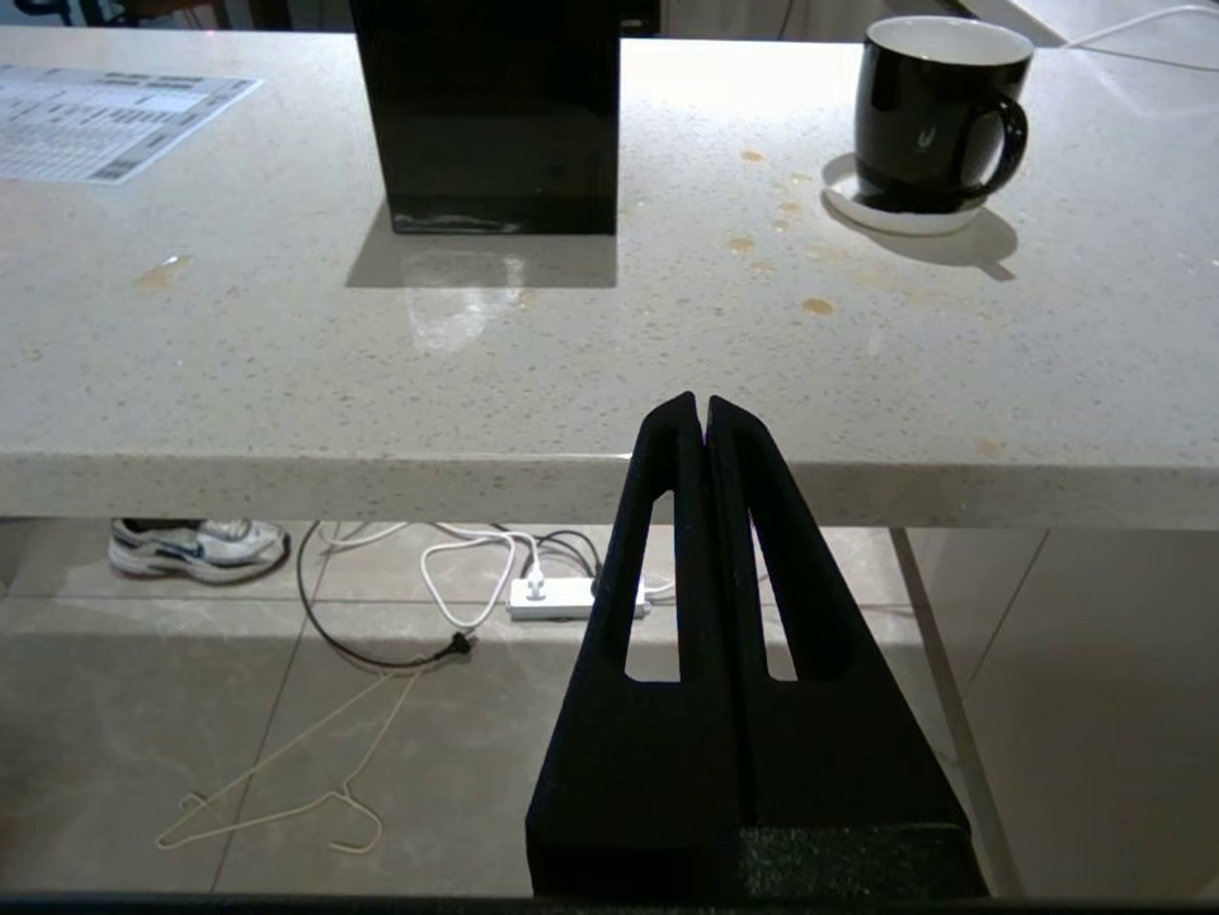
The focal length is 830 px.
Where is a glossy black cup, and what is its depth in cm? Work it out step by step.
Position in the image: (942, 65)
Endpoints: (858, 110), (1026, 121)
Apparent span = √((1026 - 858)² + (121 - 110)²) = 168 px
Physical span ≈ 9.3 cm
Distance = focal length × physical span / apparent span = 830 × 9.3 / 168 = 45.9 cm
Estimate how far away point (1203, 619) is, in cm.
66.9
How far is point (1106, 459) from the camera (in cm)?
35.4
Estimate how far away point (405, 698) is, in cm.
122.6
